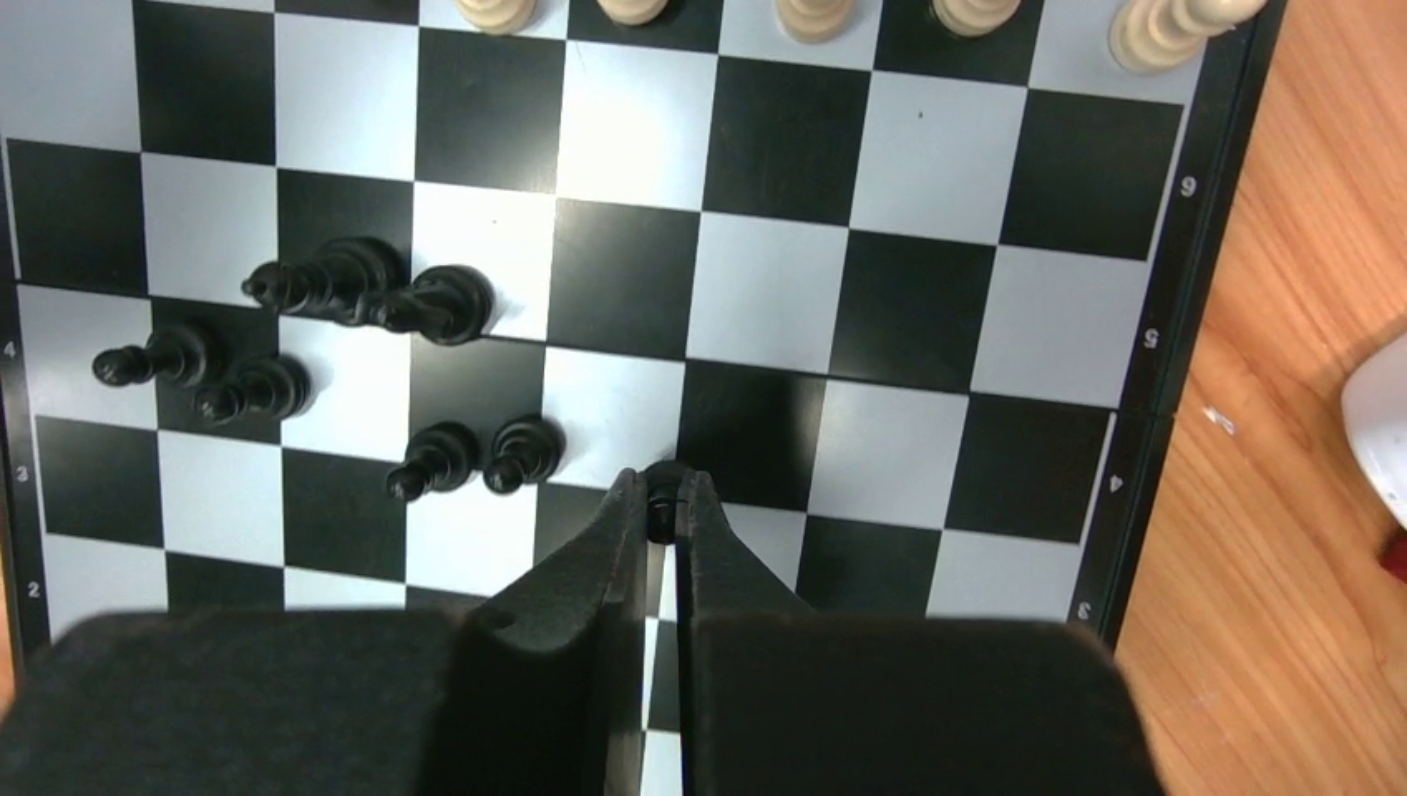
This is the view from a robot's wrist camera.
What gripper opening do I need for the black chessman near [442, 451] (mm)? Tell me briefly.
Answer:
The real width of the black chessman near [442, 451] is roughly 14 millimeters.
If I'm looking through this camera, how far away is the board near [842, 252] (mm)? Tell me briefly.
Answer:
From the lens, the board near [842, 252] is about 151 millimeters away.
